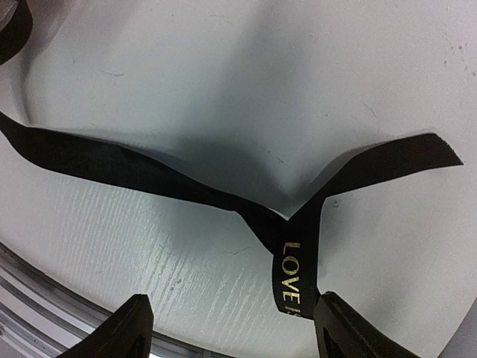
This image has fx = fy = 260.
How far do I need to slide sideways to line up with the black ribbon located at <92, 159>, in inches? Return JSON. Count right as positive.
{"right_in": -3.4}

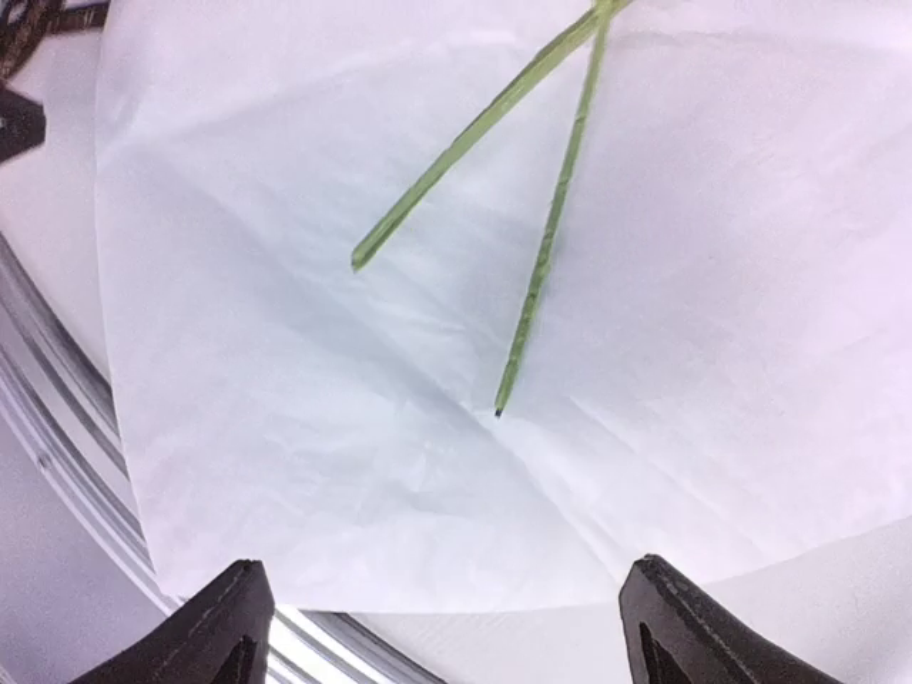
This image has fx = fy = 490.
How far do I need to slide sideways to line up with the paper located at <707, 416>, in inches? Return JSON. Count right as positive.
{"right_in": 4.6}

